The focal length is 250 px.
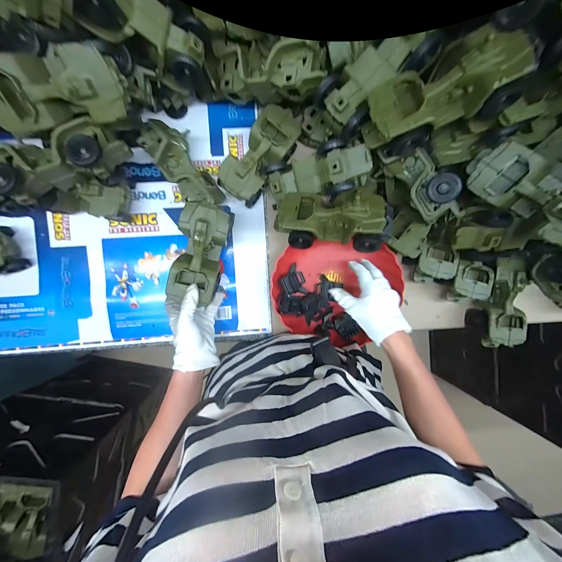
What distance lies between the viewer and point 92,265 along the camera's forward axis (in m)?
0.499

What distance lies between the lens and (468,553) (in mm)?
148

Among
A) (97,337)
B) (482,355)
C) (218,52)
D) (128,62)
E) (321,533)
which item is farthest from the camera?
(482,355)

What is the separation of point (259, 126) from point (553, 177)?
0.470 metres

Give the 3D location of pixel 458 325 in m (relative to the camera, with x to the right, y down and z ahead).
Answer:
(0.395, 0.100, 0.554)

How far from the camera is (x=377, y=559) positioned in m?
0.145

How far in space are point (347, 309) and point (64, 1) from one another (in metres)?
0.530

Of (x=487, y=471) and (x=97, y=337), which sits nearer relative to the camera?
(x=487, y=471)

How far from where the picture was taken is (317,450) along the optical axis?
0.686 feet

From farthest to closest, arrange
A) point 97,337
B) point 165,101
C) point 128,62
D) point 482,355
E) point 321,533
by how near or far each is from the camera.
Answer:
point 482,355 > point 97,337 > point 165,101 > point 128,62 > point 321,533

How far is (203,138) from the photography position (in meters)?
0.504

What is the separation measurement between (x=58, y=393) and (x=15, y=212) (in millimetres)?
711

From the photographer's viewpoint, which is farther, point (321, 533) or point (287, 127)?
point (287, 127)

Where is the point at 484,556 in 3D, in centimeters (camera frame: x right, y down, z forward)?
(12.1, 16.4, 14.8)

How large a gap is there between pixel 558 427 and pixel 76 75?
53.21 inches

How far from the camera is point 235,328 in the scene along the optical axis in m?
0.522

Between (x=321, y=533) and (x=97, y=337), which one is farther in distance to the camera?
(x=97, y=337)

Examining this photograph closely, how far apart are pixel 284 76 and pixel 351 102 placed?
4.34 inches

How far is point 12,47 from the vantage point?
1.082ft

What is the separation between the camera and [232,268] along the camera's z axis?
0.519 m

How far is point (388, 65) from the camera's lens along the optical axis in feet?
1.157

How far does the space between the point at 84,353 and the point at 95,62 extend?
1.051 m

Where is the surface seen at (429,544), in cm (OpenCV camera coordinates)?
(9.0, 16.0, 15.2)
